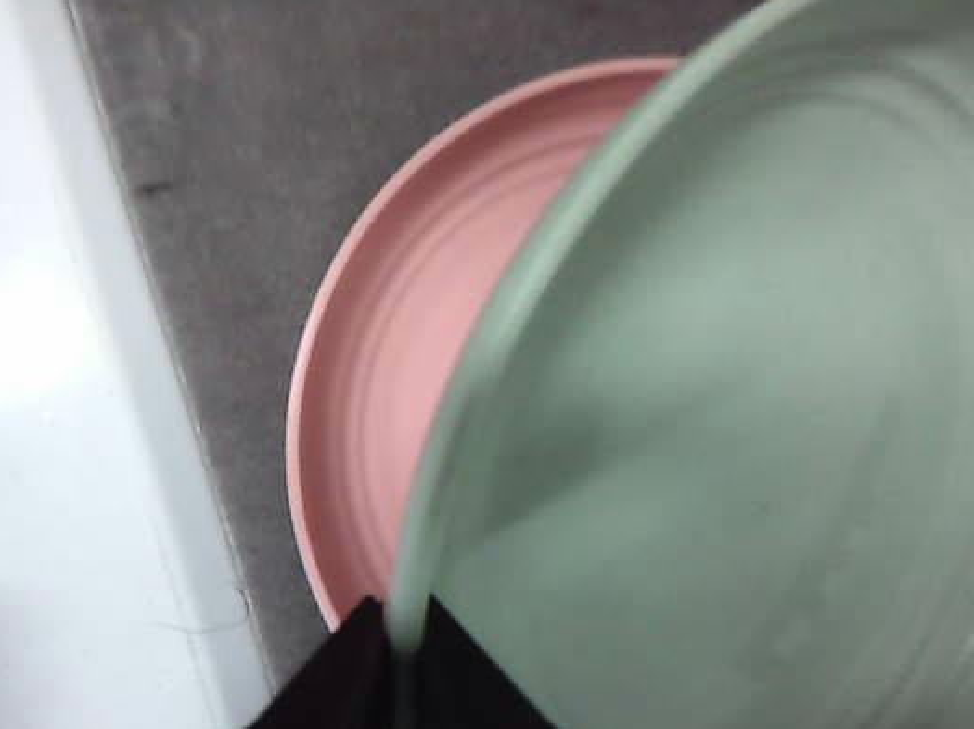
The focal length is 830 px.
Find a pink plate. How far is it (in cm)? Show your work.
Pixel: (423, 255)
Edges: (297, 542), (549, 77)
Apparent span = √((549 - 297)² + (542 - 77)²) = 529 px
Actual span ≈ 14.0 cm
Depth = focal length × actual span / apparent span = 830 × 14.0 / 529 = 22.0 cm
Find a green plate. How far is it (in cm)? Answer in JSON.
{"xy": [691, 505], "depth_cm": 16.4}
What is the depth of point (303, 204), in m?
0.243
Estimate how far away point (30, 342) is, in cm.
23.6
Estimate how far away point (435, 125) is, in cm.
24.7
